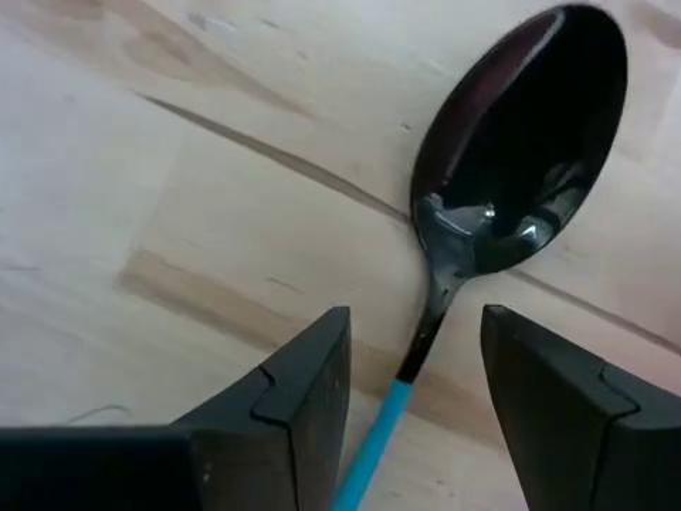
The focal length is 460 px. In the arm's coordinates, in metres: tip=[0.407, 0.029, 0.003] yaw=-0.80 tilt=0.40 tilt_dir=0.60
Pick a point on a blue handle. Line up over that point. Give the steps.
Blue handle: at (358, 480)
Spot straight below the gripper: (420, 326)
Offset right in the picture ≈ -0.016 m
Offset up in the picture ≈ -0.039 m
Picture right, in the arm's axes = (cos(yaw), sin(yaw)) = (cos(-0.80), sin(-0.80)) = (0.697, -0.717)
Picture up, in the arm's axes = (-sin(yaw), cos(yaw)) = (0.717, 0.697)
Move = offset right · picture right + offset up · picture up = -0.016 · (0.697, -0.717) + (-0.039) · (0.717, 0.697) = (-0.039, -0.016) m
New position = tip + move = (0.407, 0.029) + (-0.039, -0.016) = (0.368, 0.013) m
Distance to move = √((-0.039)² + (-0.016)²) = 0.042 m
Already lined up (within 0.02 m)? 0.042 ≥ 0.02, so no
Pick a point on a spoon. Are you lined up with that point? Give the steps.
Spoon: at (515, 149)
Spot straight below the gripper: (420, 326)
Offset right in the picture ≈ 0.020 m
Offset up in the picture ≈ 0.042 m
Picture right, in the arm's axes = (cos(yaw), sin(yaw)) = (cos(-0.80), sin(-0.80)) = (0.697, -0.717)
Picture up, in the arm's axes = (-sin(yaw), cos(yaw)) = (0.717, 0.697)
Move = offset right · picture right + offset up · picture up = 0.020 · (0.697, -0.717) + 0.042 · (0.717, 0.697) = (0.044, 0.015) m
New position = tip + move = (0.407, 0.029) + (0.044, 0.015) = (0.451, 0.044) m
Distance to move = √(0.044² + 0.015²) = 0.046 m
Lined up (within 0.02 m)? 0.046 ≥ 0.02, so no
